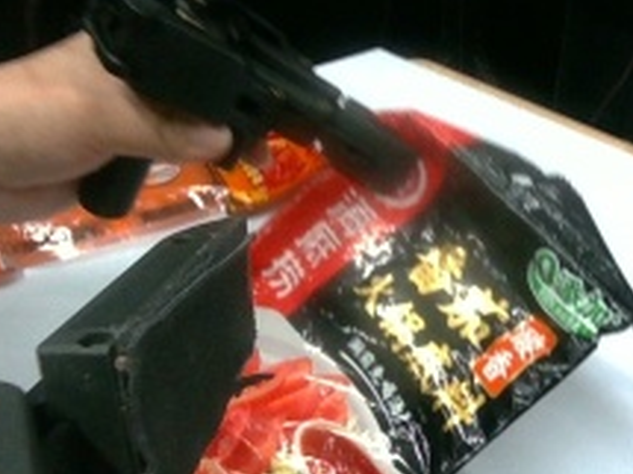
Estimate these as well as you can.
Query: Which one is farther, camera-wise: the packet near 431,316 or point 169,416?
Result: packet near 431,316
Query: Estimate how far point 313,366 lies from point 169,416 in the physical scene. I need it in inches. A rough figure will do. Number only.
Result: 8
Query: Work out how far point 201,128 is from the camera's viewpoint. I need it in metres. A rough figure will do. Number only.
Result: 0.27
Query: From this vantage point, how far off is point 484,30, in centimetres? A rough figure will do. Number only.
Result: 165
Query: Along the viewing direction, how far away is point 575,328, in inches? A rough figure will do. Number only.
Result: 9
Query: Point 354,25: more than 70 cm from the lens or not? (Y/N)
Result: Y
